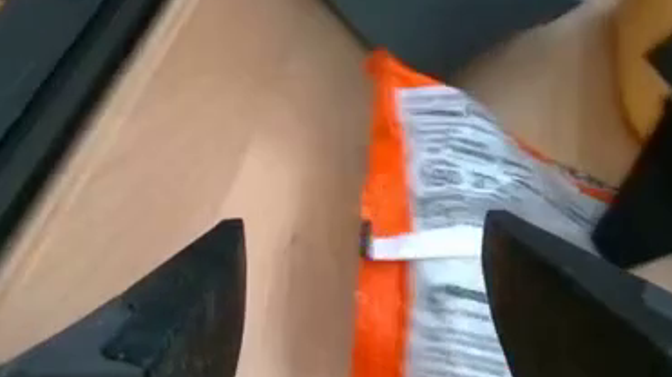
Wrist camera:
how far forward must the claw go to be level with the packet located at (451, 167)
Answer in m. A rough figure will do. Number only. 0.08
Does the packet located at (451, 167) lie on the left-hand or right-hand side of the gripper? right
